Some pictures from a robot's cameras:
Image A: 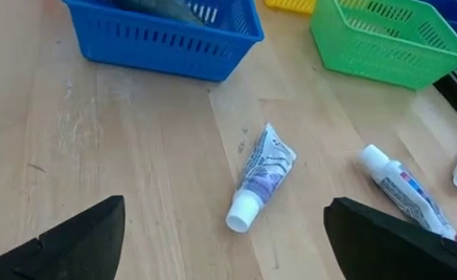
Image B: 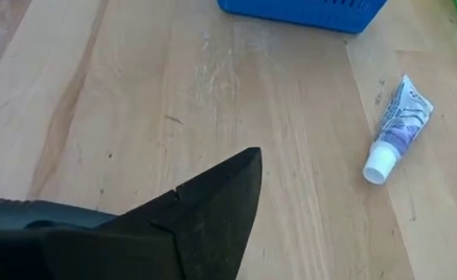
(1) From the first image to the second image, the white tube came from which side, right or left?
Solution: left
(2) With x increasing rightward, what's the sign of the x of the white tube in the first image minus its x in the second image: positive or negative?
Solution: negative
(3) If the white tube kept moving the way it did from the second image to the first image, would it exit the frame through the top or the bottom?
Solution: the bottom
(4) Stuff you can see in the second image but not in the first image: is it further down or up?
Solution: down
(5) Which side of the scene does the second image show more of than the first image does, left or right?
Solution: left
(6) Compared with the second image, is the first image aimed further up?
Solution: yes
